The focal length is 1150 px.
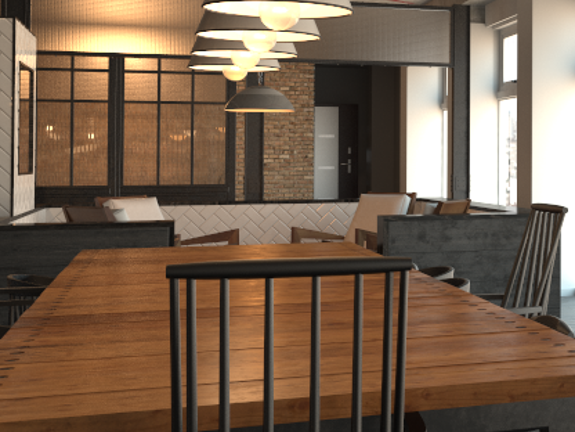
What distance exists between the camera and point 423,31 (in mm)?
11644

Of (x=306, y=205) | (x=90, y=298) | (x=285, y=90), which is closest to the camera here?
(x=90, y=298)

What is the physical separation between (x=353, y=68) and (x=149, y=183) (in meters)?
7.13

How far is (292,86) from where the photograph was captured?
16.3m

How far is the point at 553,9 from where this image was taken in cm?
970

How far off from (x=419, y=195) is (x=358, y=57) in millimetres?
4082

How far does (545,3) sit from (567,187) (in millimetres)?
1606

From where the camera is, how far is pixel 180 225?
35.3ft

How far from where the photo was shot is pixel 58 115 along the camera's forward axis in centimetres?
1243

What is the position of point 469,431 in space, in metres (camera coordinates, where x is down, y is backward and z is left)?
(0.42, -2.30, -0.35)

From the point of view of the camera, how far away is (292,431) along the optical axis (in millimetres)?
2265

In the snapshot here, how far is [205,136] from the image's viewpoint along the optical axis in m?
12.6

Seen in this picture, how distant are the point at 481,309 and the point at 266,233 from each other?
781 cm

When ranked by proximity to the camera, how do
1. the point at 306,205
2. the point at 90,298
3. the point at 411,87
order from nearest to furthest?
the point at 90,298, the point at 306,205, the point at 411,87

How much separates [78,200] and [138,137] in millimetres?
805

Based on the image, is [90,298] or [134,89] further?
[134,89]

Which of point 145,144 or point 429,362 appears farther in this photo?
point 145,144

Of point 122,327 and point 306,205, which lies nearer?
point 122,327

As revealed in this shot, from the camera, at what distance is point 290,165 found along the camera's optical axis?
16377 millimetres

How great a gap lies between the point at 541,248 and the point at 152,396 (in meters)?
2.02

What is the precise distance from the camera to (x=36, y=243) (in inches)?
286

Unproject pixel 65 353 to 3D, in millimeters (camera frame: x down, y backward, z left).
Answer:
(272, -2632, 415)

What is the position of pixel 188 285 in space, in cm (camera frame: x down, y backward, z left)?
(10, -186, 13)
